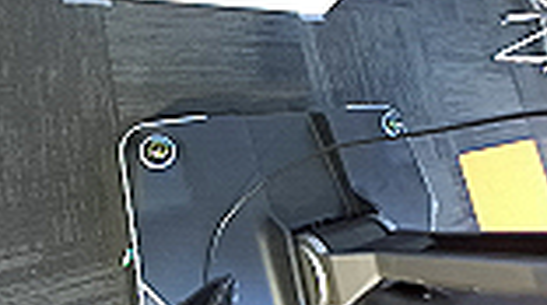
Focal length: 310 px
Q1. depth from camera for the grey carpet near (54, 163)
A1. Looks like 26.3 in.

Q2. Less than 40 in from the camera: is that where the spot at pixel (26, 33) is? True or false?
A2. True.

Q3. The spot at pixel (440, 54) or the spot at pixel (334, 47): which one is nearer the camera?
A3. Going with the spot at pixel (334, 47).

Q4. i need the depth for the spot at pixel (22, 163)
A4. About 25.3 in.

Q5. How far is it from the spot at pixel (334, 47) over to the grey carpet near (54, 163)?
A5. Roughly 36.1 in.

